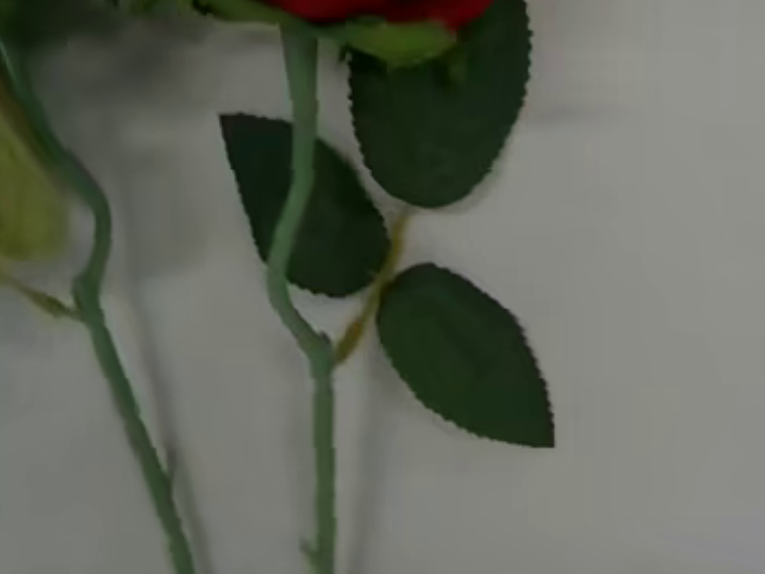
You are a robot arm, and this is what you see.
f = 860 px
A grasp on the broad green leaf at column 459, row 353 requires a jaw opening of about 3.1 cm.
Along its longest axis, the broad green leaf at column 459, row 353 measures 5.6 cm.
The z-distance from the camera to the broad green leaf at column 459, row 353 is 21.8 cm.
